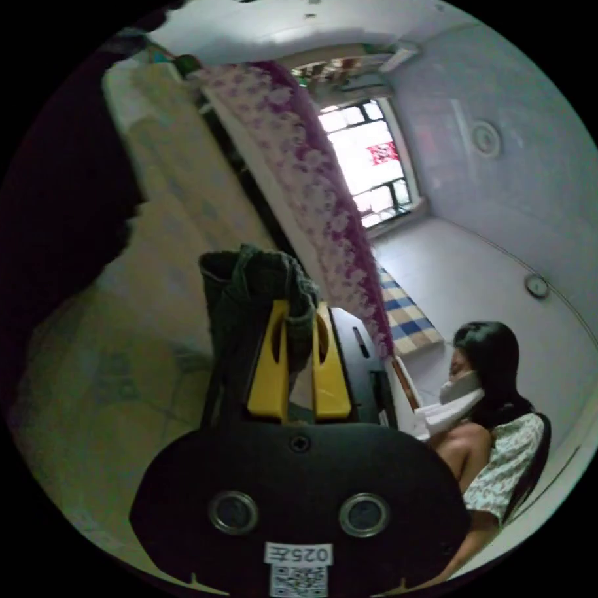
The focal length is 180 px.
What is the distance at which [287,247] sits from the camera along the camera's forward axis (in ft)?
3.445

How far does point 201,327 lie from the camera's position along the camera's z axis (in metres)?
0.397

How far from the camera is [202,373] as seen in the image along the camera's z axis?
1.139 ft

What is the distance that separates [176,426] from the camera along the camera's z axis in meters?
0.240

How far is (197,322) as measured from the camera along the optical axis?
392 millimetres

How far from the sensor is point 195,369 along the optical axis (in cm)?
33.5

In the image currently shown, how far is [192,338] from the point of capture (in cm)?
36.1

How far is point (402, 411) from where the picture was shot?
50.48 inches
